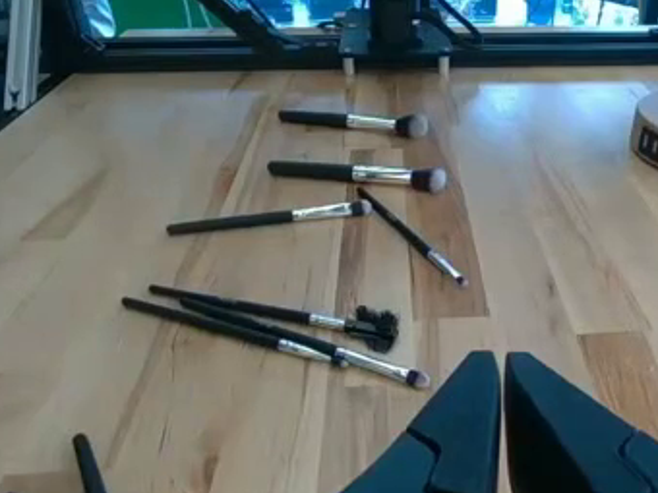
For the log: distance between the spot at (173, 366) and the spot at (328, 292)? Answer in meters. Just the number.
0.094

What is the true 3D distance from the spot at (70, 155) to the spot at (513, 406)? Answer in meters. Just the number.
0.550

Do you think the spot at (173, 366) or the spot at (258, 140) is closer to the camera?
spot at (173, 366)

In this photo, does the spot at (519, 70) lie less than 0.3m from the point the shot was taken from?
No.

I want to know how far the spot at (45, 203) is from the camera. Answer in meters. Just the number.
0.502

